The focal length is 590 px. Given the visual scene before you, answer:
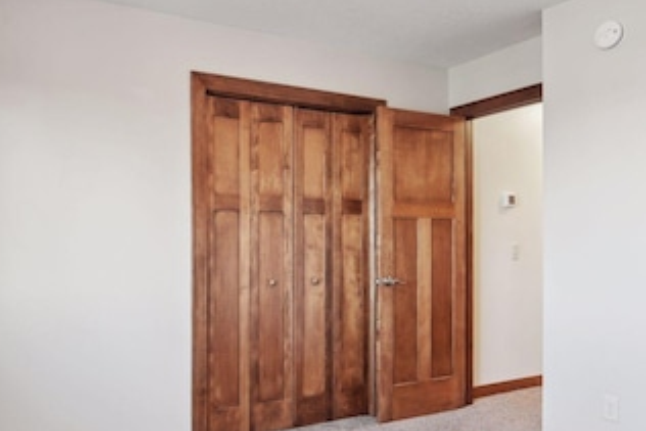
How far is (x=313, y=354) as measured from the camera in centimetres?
371

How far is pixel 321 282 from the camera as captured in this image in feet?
12.4

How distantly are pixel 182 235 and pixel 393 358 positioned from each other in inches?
62.9

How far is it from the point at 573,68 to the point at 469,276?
1.55 m

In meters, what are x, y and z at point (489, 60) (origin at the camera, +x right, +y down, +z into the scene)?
(1.08, -1.00, 4.17)

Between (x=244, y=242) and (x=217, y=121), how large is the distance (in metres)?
0.72

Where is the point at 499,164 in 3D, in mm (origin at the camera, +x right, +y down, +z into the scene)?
(1325, -363, 4730)

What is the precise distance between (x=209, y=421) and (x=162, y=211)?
1247 mm

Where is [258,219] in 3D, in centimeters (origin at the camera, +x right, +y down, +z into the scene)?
(-40, 4, 354)

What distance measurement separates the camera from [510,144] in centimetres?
481

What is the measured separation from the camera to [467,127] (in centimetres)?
434

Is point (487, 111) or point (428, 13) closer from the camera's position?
point (428, 13)

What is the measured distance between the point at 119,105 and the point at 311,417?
220 cm

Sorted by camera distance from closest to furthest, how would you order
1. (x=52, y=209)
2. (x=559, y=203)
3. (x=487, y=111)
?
1. (x=52, y=209)
2. (x=559, y=203)
3. (x=487, y=111)

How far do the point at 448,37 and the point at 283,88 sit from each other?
106cm

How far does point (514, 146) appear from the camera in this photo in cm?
483

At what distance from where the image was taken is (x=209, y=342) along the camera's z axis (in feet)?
10.8

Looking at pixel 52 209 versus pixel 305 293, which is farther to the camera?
pixel 305 293

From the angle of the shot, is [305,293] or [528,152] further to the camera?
[528,152]

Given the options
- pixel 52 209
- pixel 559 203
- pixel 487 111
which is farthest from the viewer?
pixel 487 111

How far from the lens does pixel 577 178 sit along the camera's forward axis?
3208mm

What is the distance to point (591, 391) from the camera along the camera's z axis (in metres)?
3.05

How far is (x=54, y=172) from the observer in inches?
111
